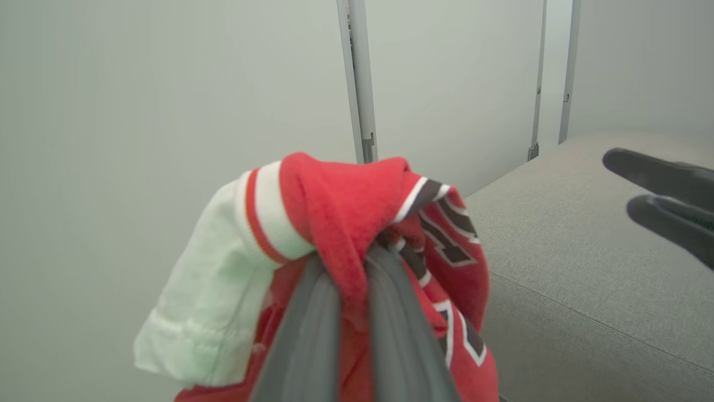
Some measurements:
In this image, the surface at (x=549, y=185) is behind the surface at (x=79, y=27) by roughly twenty-eight centimetres.
